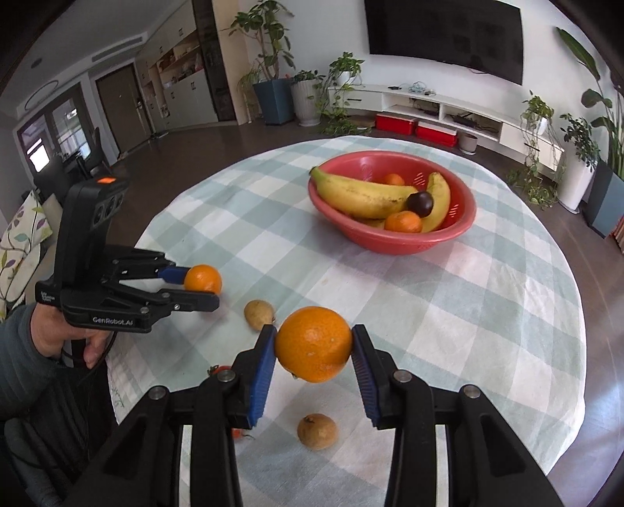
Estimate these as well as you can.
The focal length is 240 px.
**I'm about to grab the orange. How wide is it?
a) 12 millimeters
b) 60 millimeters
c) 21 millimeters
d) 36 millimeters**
d

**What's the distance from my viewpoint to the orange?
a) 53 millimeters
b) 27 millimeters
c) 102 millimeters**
c

